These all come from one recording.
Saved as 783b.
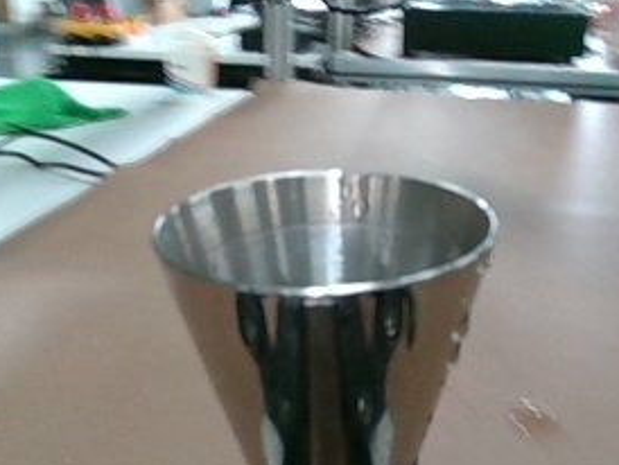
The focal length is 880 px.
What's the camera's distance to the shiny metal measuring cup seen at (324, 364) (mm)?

I'd estimate 108 mm.

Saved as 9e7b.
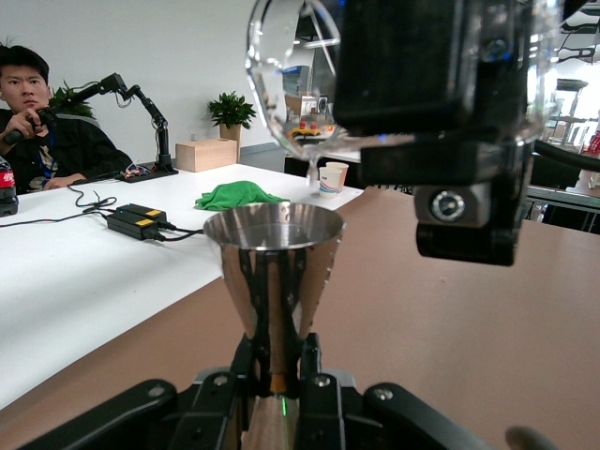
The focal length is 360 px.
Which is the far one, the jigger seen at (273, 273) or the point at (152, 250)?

the point at (152, 250)

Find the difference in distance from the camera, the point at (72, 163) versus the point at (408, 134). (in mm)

The point at (72, 163) is farther by 1348 mm.

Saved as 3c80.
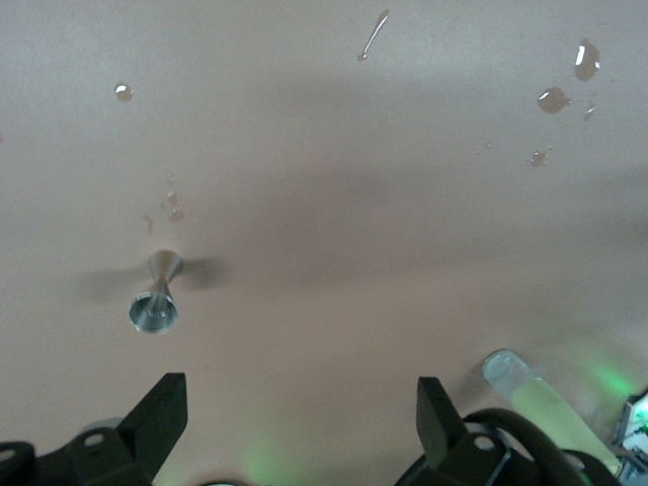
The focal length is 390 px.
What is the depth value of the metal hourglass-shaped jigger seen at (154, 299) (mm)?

Estimated at 398 mm.

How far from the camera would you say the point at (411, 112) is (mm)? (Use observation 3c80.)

Looks like 508 mm.

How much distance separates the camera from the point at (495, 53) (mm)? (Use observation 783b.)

I'd estimate 2151 mm.

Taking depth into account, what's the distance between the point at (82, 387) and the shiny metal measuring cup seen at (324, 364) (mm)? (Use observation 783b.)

398 mm or so.

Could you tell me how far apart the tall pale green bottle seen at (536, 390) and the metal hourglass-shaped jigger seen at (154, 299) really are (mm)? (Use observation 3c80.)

Around 608 mm.

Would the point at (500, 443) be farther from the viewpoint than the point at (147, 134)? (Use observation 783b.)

No

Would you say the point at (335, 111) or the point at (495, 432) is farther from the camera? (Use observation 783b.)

It would be the point at (335, 111).

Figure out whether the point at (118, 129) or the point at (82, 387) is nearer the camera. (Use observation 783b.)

The point at (82, 387) is nearer.

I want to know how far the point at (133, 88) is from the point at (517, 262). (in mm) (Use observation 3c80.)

The distance is about 618 mm.

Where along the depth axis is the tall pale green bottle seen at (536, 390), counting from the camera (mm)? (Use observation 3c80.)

Somewhere near 647 mm.

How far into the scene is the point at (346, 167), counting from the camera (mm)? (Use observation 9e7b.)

The point at (346, 167) sits about 1167 mm away.

